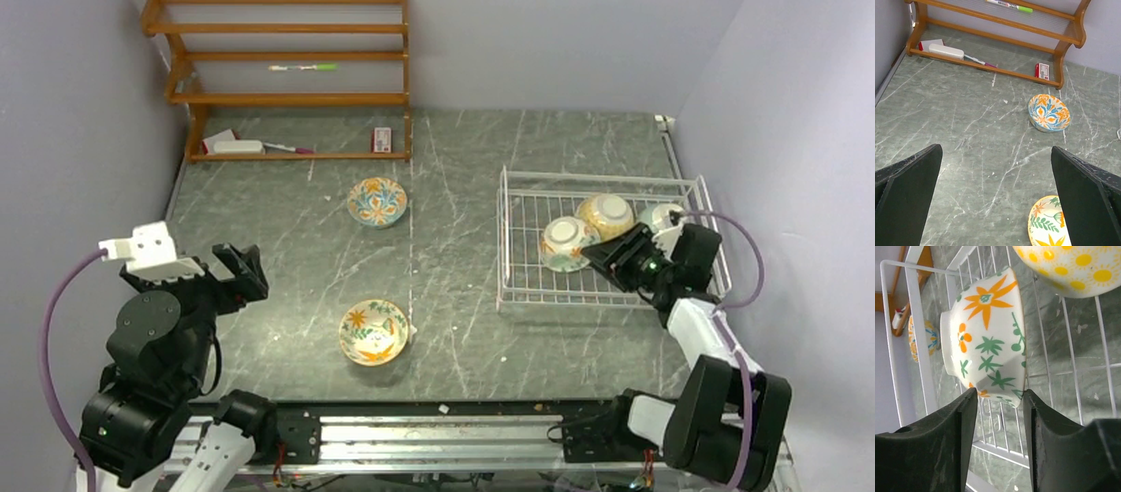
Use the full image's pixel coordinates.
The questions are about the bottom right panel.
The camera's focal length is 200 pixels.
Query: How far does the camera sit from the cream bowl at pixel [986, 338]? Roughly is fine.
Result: 5 inches or so.
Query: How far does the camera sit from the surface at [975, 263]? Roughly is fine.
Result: 13 inches or so.
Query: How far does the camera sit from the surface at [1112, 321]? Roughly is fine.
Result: 7 inches or so.
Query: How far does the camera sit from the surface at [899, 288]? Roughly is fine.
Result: 32 inches or so.
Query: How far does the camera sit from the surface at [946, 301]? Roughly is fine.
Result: 18 inches or so.
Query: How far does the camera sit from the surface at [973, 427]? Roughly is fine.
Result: 5 inches or so.
